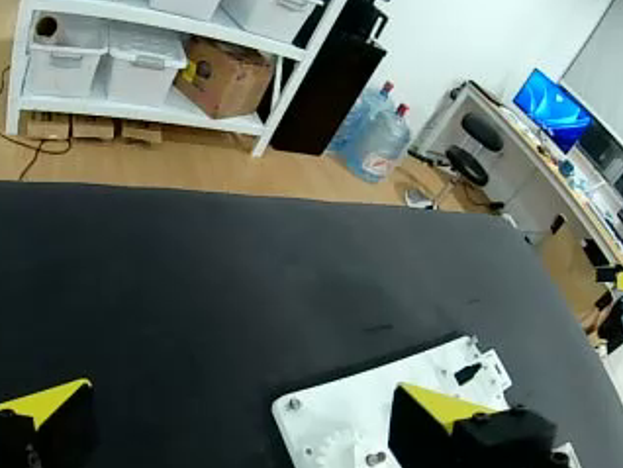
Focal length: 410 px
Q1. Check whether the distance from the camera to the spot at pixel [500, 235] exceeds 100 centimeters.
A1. no

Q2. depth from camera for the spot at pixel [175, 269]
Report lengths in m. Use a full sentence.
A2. Relative to the camera, the spot at pixel [175, 269] sits at a depth of 0.323 meters.

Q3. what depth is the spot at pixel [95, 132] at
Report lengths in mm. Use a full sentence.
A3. The camera is separated from the spot at pixel [95, 132] by 1350 millimeters.

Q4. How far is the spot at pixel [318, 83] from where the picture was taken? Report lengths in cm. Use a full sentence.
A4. Relative to the camera, the spot at pixel [318, 83] sits at a depth of 175.8 centimeters.

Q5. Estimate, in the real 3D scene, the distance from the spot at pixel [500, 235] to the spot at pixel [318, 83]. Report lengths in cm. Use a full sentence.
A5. The actual distance between the spot at pixel [500, 235] and the spot at pixel [318, 83] is close to 121.1 centimeters.

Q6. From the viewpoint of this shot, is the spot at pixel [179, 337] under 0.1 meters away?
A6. no

